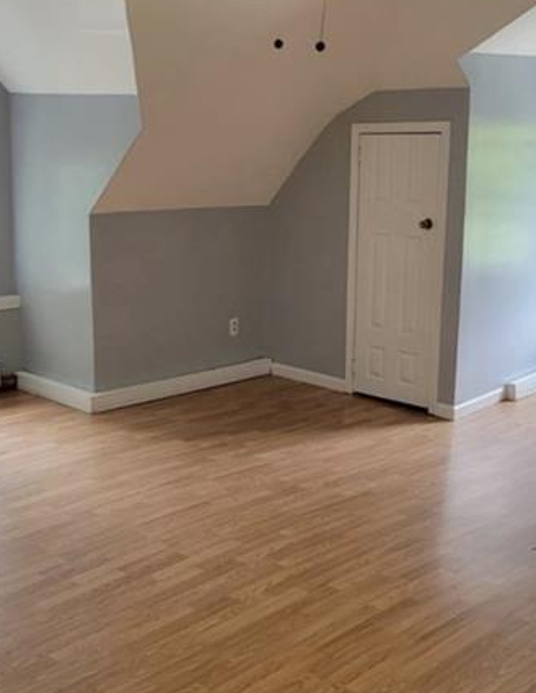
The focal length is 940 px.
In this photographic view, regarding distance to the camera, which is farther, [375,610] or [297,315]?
[297,315]

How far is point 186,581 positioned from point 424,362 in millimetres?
2624

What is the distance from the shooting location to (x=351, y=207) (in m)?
6.04

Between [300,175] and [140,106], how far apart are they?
1555mm

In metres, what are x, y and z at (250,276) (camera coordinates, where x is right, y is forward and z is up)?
(-0.12, 6.50, 0.48)

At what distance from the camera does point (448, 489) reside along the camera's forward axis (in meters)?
4.55

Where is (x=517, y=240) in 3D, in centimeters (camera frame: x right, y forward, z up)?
(160, 591, 68)

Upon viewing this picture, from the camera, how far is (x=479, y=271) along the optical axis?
5.62 meters

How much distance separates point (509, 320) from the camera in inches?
235

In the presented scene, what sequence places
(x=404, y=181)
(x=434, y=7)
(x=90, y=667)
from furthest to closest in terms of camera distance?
1. (x=404, y=181)
2. (x=434, y=7)
3. (x=90, y=667)

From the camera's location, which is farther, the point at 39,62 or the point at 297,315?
the point at 297,315

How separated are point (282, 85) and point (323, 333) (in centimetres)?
171

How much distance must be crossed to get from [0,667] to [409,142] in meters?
3.85

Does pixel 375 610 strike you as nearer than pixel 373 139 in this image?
Yes

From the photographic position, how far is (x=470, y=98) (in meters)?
5.30

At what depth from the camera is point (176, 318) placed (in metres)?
6.10

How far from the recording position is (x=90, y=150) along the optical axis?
17.8ft

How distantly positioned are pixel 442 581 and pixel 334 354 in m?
2.84

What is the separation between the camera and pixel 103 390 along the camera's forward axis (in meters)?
5.78

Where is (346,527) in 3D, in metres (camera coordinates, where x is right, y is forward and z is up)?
(0.35, 4.11, -0.80)

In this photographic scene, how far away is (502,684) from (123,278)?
3593mm

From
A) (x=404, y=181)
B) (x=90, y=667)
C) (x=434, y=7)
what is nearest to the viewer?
(x=90, y=667)

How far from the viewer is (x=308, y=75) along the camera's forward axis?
5499mm
